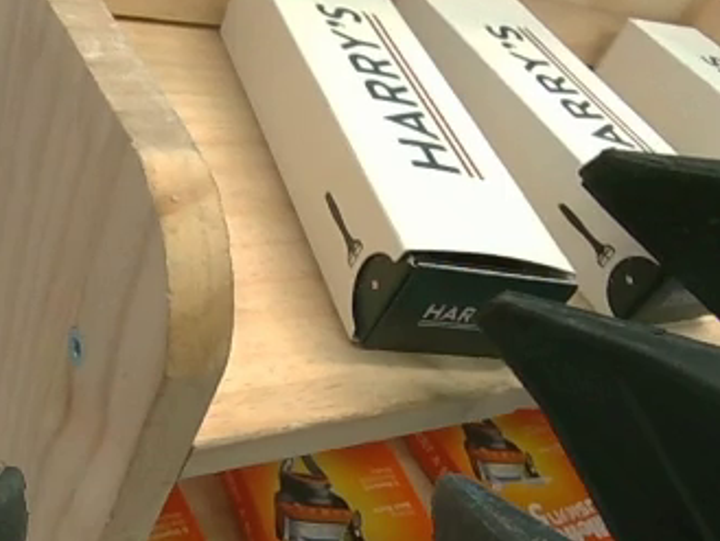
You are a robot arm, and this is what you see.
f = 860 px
left or right of the jaws: the box at <419, 224> Going by the photo, right.
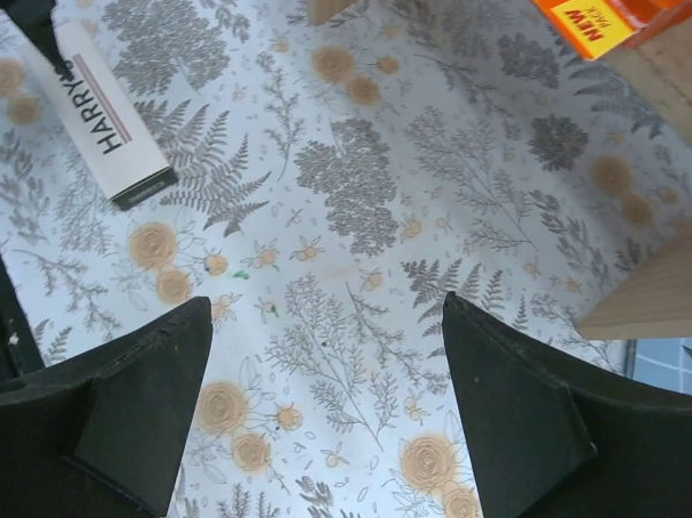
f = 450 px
left or right of the jaws: the orange pack at <601, 9> Going by the photo, right.
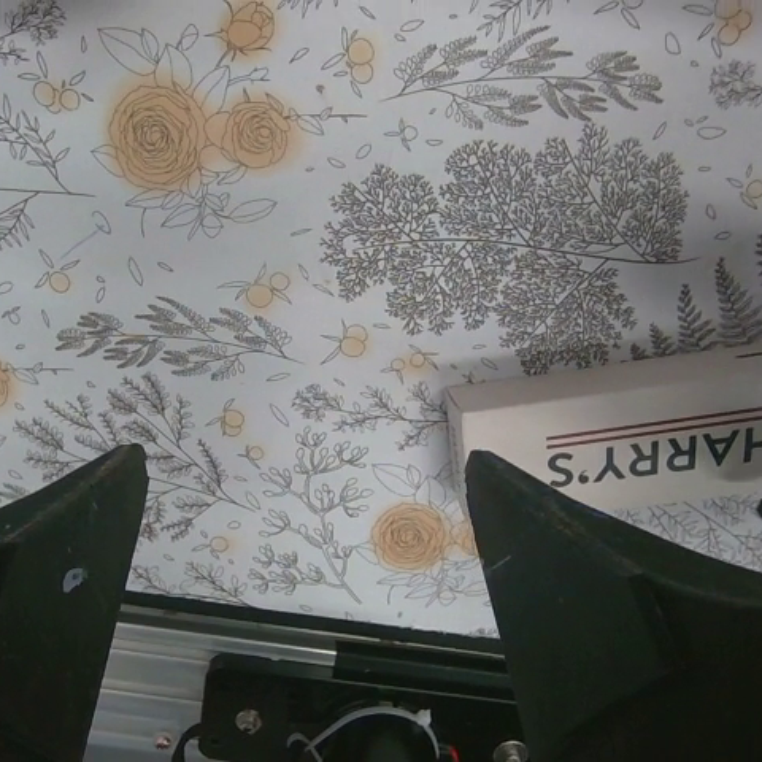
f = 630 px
left or right of the jaws: the box at <723, 421> Going by the photo, right.
